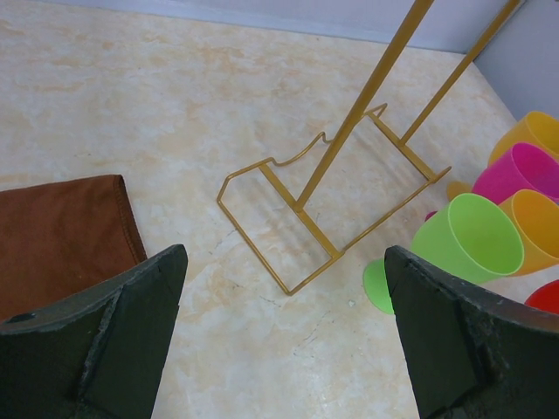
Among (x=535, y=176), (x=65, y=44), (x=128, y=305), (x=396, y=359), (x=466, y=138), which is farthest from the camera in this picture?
(x=466, y=138)

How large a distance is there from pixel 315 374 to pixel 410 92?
1.911 feet

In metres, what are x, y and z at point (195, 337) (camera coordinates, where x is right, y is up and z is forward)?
(-0.091, -0.130, 0.347)

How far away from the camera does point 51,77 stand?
0.45 m

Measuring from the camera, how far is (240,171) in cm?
41.1

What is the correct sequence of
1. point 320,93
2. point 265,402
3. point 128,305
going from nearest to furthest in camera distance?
point 128,305, point 265,402, point 320,93

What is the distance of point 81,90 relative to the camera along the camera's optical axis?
455mm

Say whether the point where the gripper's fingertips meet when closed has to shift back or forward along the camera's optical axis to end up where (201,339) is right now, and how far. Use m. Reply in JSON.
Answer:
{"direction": "forward", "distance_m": 0.198}

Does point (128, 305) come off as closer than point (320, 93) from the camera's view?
Yes

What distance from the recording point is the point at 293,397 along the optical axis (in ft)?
1.13

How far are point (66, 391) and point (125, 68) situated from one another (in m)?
0.53

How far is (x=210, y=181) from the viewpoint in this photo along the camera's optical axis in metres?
0.45

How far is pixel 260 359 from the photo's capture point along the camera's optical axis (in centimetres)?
35.5

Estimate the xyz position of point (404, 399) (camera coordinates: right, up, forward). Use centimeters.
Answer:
(13.6, -21.2, 37.9)

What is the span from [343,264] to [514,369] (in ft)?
1.25

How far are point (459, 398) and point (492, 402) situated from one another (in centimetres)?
1.3

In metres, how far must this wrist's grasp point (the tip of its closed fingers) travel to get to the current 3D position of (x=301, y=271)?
0.28

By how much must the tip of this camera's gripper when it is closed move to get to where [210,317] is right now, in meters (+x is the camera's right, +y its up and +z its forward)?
(-0.079, -0.094, 0.211)

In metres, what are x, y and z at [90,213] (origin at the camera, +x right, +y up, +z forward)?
(-0.207, -0.003, 0.362)

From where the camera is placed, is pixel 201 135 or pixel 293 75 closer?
pixel 201 135

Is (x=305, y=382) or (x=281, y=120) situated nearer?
(x=305, y=382)

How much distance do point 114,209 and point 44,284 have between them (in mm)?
98

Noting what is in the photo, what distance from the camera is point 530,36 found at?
788 millimetres

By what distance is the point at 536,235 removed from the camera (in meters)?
0.38

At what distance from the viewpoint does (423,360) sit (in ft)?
0.36

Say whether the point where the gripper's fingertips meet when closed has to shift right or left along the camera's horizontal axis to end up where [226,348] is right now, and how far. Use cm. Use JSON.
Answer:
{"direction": "left", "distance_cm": 6.0}

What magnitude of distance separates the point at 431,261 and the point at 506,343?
0.28 metres
